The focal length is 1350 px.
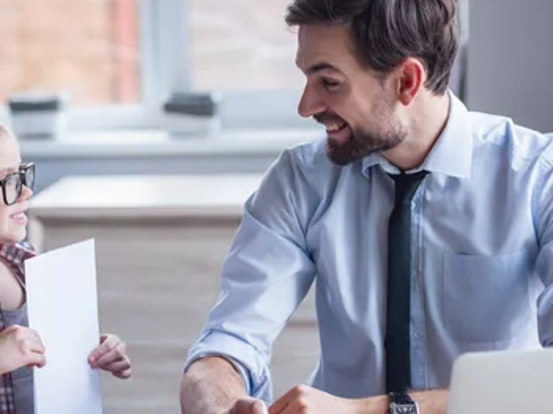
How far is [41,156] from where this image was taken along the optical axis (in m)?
3.64

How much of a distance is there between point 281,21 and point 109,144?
612 millimetres

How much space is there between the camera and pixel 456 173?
6.40ft

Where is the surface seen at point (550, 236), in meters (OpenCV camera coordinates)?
(0.39, 0.04, 1.91)

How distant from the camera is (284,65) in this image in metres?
3.83

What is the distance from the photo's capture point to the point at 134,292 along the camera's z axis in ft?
9.85

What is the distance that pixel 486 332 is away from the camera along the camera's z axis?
1960 millimetres

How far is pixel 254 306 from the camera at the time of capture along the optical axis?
6.40 feet

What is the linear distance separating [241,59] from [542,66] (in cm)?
89

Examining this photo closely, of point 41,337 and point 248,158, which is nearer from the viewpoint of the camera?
point 41,337

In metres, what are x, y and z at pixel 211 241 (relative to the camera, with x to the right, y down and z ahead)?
(-0.14, 0.08, 2.99)

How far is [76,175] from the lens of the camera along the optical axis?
3.65 meters

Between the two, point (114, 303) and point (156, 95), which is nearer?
point (114, 303)

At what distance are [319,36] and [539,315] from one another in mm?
498

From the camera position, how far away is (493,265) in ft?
6.35

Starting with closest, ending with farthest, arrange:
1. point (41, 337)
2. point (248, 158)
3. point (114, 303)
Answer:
point (41, 337), point (114, 303), point (248, 158)

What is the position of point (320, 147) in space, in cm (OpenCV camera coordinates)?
(7, -9, 204)

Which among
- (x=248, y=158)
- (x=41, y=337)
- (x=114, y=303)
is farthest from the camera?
(x=248, y=158)

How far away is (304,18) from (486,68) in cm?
153

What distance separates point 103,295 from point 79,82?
107 cm

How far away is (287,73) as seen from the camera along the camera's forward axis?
151 inches

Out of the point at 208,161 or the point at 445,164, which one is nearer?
the point at 445,164

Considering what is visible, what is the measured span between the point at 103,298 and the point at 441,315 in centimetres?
121
